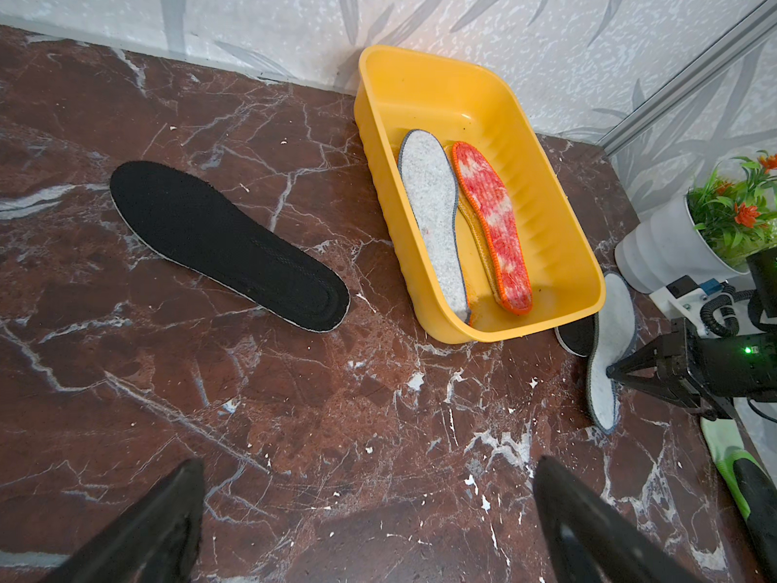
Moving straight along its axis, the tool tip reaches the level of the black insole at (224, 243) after 9 inches.
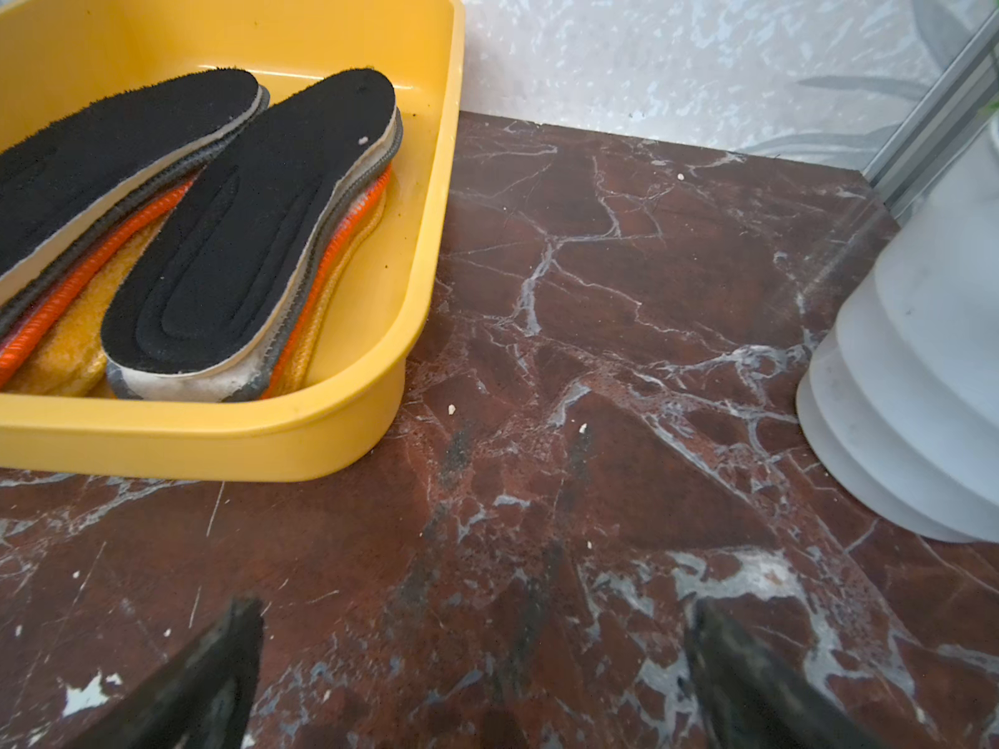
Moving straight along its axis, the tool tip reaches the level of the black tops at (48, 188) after 6 inches.
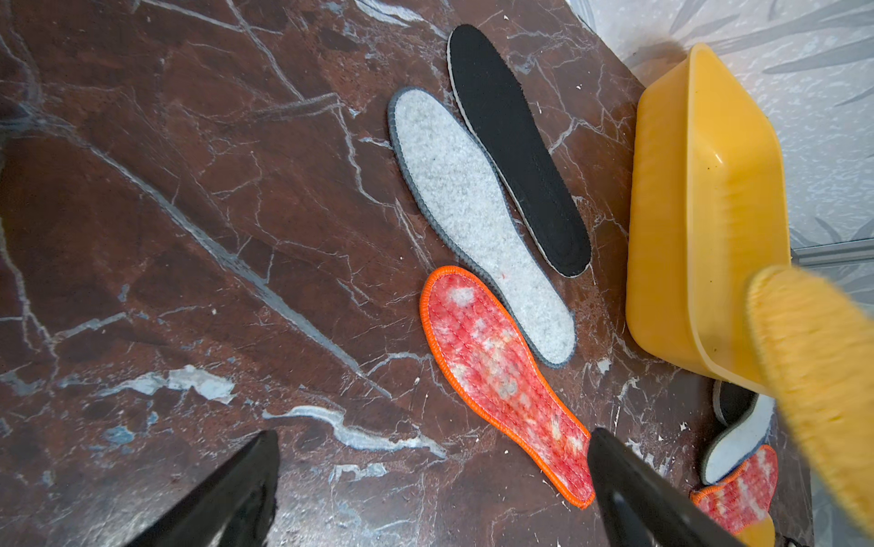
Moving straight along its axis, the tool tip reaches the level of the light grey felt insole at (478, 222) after 7 inches.
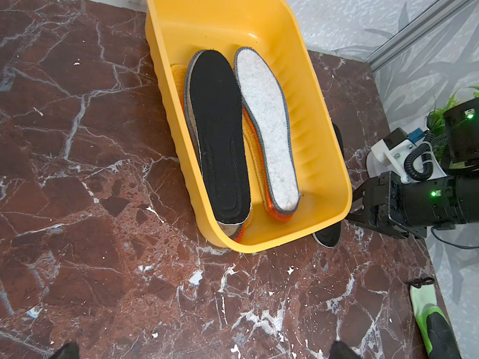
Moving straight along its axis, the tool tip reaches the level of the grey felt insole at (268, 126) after 13 inches.
